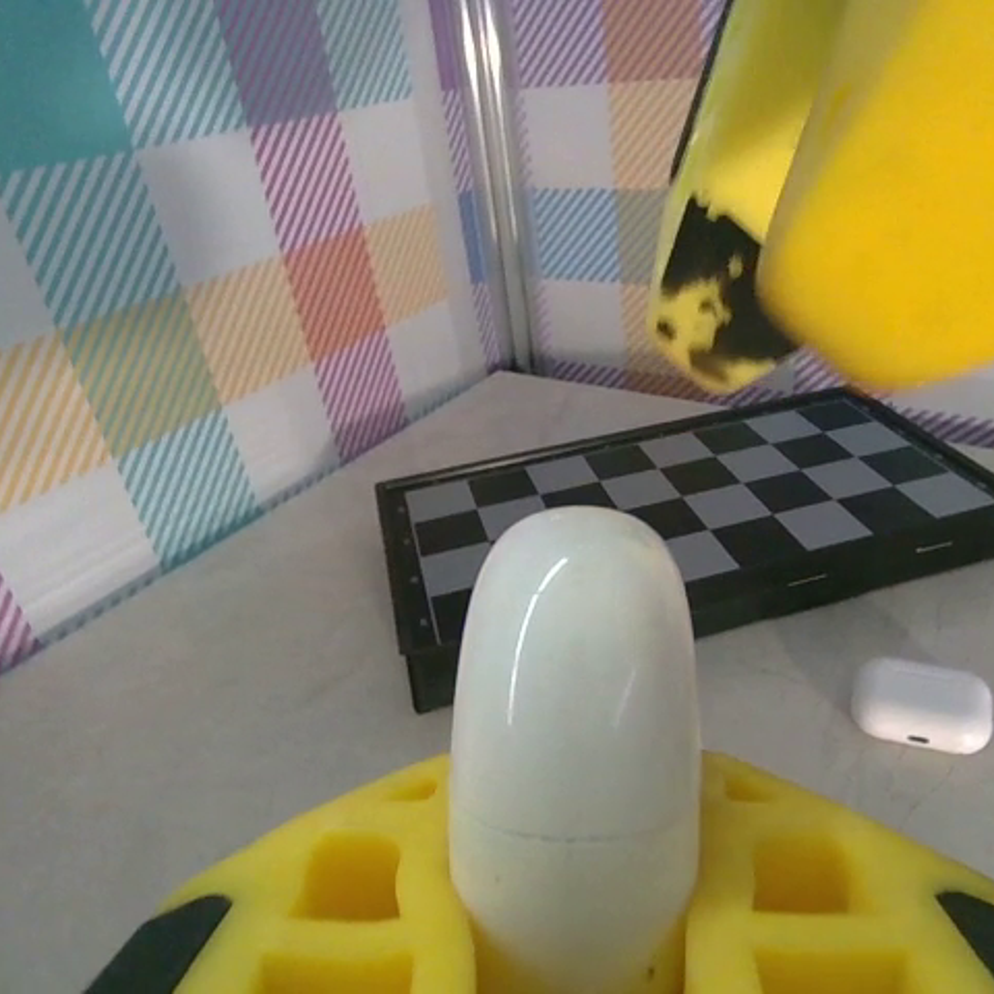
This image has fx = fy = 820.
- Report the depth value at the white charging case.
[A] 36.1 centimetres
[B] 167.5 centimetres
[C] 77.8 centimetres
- A
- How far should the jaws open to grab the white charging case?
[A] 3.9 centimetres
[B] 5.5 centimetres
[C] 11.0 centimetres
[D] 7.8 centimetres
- A
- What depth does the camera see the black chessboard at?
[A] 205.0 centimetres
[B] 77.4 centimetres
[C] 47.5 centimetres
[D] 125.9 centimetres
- C
